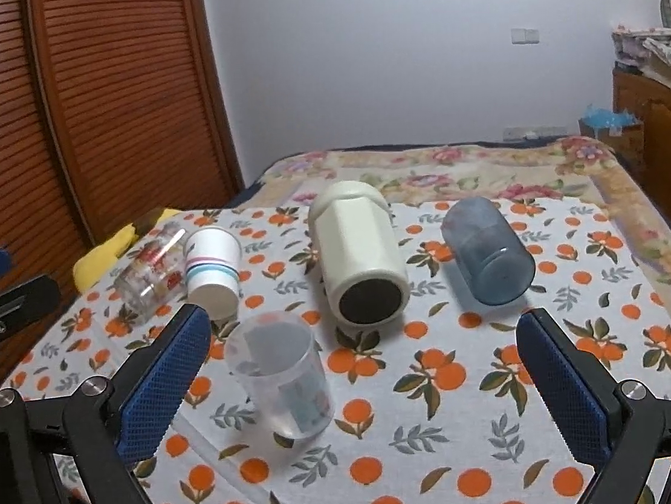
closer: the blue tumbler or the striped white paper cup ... The blue tumbler
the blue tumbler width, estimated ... 6.1 centimeters
